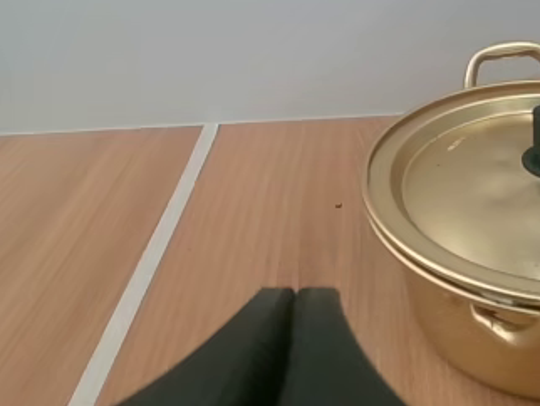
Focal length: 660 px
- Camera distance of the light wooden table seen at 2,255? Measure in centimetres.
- Roughly 41.2 cm
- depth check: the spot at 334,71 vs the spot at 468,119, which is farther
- The spot at 334,71
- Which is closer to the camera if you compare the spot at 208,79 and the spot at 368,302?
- The spot at 368,302
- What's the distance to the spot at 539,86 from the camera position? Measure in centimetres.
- Roughly 32.8 cm
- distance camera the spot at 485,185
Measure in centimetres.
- Roughly 26.4 cm
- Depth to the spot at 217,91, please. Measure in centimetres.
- Roughly 50.2 cm
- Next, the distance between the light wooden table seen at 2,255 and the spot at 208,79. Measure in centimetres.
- Roughly 18.6 cm
